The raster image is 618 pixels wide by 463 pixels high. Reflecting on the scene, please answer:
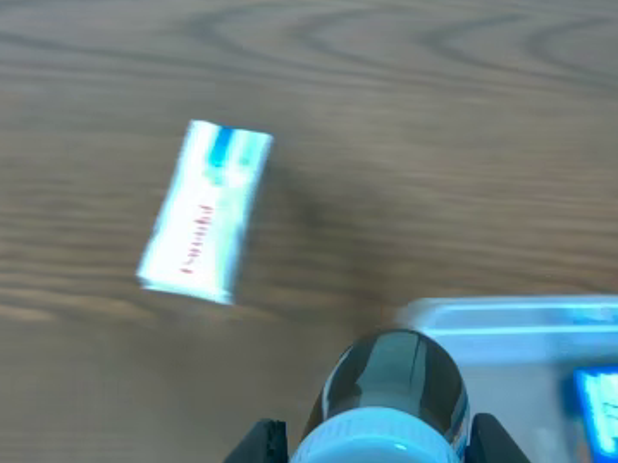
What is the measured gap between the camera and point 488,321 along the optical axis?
0.274 meters

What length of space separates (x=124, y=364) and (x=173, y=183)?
0.130m

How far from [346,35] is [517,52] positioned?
149mm

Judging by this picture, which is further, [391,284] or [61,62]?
[61,62]

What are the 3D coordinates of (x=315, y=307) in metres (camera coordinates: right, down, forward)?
(0.005, 0.050, 0.366)

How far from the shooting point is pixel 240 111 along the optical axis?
1.443ft

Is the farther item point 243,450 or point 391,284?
point 391,284

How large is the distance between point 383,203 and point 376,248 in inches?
1.44

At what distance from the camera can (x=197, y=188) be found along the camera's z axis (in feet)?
1.214

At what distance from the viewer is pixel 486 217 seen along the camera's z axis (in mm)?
400

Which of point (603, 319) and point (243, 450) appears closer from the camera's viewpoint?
point (243, 450)

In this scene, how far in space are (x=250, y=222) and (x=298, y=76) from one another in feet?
0.455

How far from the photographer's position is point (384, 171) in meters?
0.417

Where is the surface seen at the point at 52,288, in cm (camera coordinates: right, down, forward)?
(-16.2, 3.6, 36.9)

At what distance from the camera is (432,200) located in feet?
1.333

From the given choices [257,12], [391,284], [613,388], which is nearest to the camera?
[613,388]

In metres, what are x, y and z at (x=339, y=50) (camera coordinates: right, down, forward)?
(0.027, -0.151, 0.472)

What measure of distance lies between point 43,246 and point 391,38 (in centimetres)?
31.7

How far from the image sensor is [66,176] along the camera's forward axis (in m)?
0.408

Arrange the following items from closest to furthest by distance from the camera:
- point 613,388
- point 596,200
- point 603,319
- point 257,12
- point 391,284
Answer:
point 603,319 < point 613,388 < point 391,284 < point 596,200 < point 257,12

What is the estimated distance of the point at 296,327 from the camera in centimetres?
35.9

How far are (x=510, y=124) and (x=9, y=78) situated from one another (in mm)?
391

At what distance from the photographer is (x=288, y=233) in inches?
15.38
